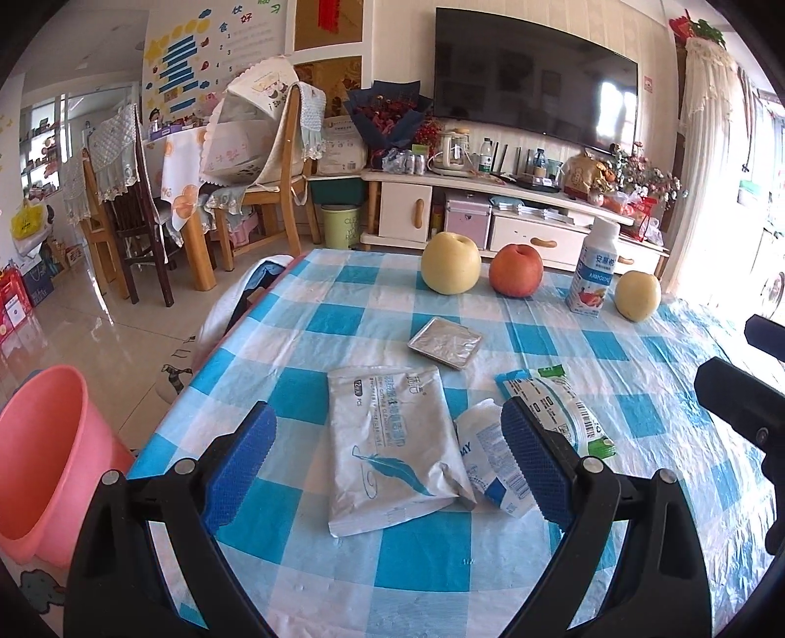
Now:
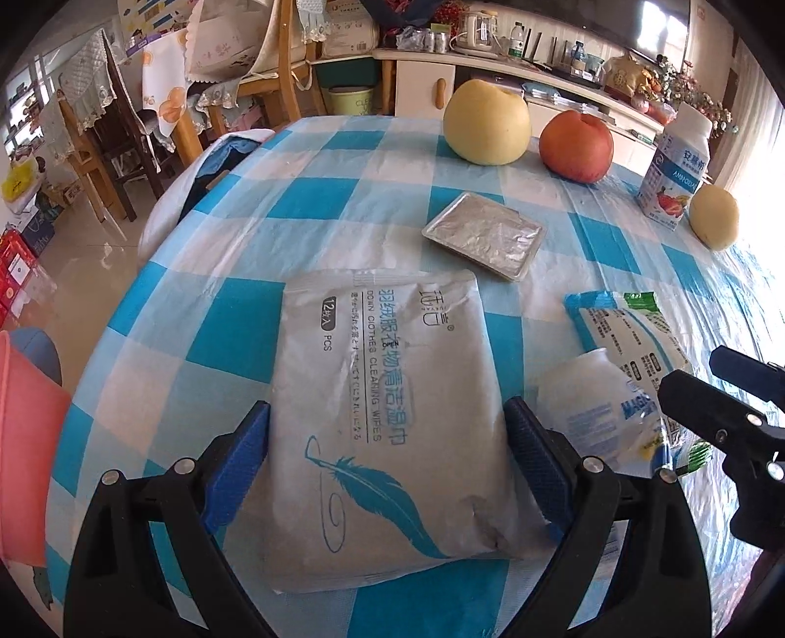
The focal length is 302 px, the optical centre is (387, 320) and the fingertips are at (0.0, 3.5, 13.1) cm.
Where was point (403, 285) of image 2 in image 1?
[397, 374]
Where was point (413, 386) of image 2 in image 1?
[406, 421]
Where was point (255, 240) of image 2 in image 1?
[301, 345]
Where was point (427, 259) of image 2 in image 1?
[410, 360]
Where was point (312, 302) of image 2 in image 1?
[347, 382]
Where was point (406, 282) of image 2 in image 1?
[399, 372]
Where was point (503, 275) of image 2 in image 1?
[455, 366]
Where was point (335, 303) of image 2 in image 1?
[361, 383]
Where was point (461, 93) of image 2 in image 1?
[431, 244]
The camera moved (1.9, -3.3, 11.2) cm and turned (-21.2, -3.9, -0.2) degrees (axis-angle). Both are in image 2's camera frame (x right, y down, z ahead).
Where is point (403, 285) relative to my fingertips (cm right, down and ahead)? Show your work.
In image 1: (397, 374)
Lens distortion: small
With the camera's turn undone = (397, 374) rotated by (21.2, 3.9, 0.2) degrees = (418, 261)
Disparity in y = 261 - 285 = -24 px
Pixels from centre = 261 - 320 = -59 px
Depth = (focal length * move down - pixels from centre * move ahead) / disparity = (302 * (-3.3) - (-59) * 11.2) / (-24) = (-996.6 - (-660.8)) / (-24) = -335.8 / (-24) = 14.0 cm
Right of the camera = (x - centre x) * depth / focal length = (403 - 387) * 14.0 / 302 = 0.7 cm
Down from the camera = (y - centre y) * depth / focal length = (285 - 320) * 14.0 / 302 = -1.6 cm
From the fingertips = (right, down, depth) - fingertips = (0.7, -1.6, 14.0) - (0.0, 3.5, 13.1) = (0.7, -5.1, 0.9) cm
Between the fingers? no
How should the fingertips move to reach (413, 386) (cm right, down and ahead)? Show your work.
In image 1: (406, 421)
Lens distortion: too large to triangulate
Depth by eye ~ 11.2 cm
Right of the camera = (x - centre x) * depth / focal length = (413 - 387) * 11.2 / 302 = 1.0 cm
Down from the camera = (y - centre y) * depth / focal length = (386 - 320) * 11.2 / 302 = 2.4 cm
From the fingertips = (right, down, depth) - fingertips = (1.0, 2.4, 11.2) - (0.0, 3.5, 13.1) = (1.0, -1.1, -1.9) cm
Between the fingers? maybe
